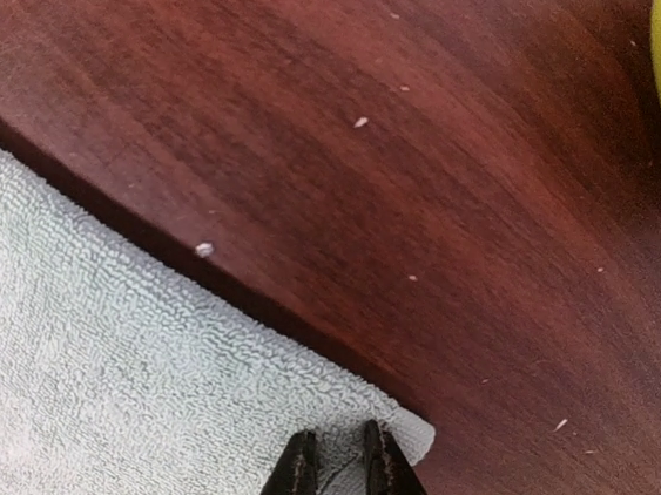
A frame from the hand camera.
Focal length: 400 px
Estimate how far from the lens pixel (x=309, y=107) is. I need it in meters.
roughly 0.085 m
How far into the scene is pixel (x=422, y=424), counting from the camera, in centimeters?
roughly 9.6 cm
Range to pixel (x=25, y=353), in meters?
roughly 0.088 m
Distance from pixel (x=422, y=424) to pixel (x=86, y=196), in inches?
roughly 4.1 in
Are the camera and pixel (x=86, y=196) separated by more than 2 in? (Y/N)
Y
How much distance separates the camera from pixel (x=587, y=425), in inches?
roughly 4.0 in
